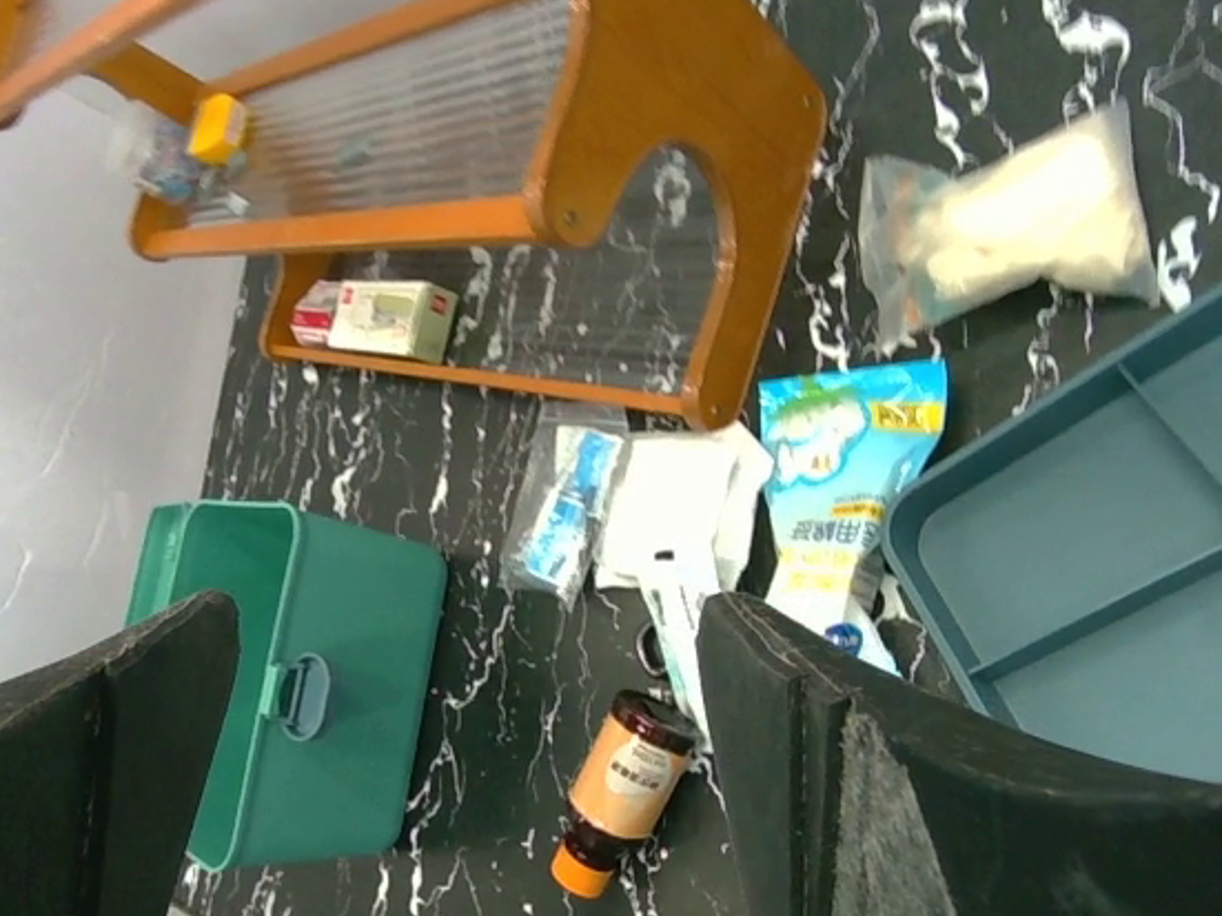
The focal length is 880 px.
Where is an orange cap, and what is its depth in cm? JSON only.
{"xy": [579, 877], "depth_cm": 42.5}
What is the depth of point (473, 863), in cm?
51.9
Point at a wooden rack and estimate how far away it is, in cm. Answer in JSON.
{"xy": [491, 109], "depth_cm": 41.6}
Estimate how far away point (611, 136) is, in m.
0.357
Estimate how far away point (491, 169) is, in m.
0.399
